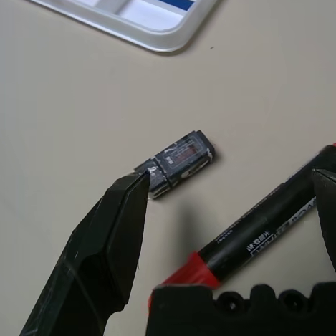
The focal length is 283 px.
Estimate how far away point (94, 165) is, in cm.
15.6
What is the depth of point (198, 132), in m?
0.154
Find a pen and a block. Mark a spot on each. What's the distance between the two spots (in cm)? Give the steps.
Pen: at (270, 220), depth ≈ 13.4 cm
Block: at (180, 158), depth ≈ 14.8 cm
Gap in the image plane ≈ 5.3 cm
Depth gap = 14.8 − 13.4 = 1.4 cm
Distance = √(gap in the image plane² + depth gap²) = √(5.3² + 1.4²) = 5.5 cm
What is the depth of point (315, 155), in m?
0.150
